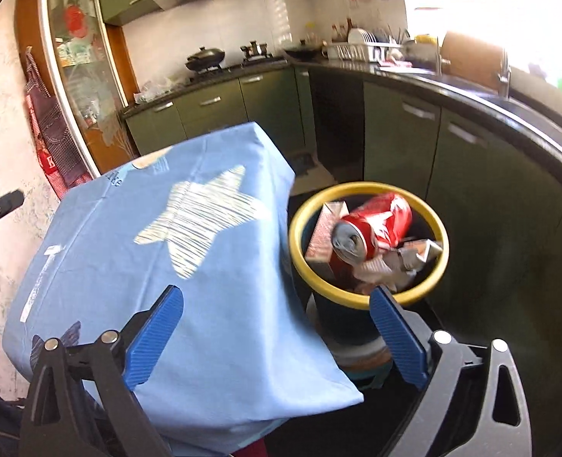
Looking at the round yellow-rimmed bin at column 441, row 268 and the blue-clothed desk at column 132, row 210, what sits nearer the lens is the round yellow-rimmed bin.
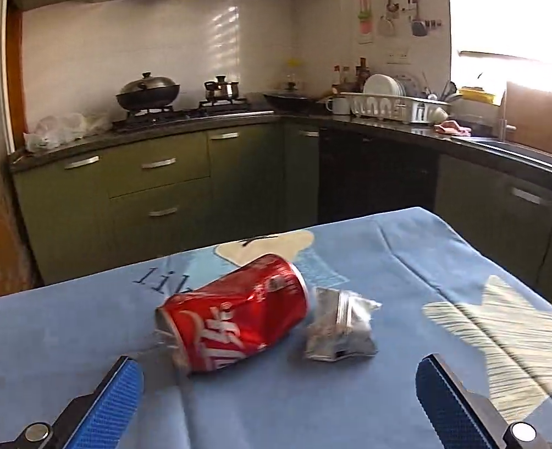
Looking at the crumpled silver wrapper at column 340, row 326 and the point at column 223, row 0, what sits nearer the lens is the crumpled silver wrapper at column 340, row 326.
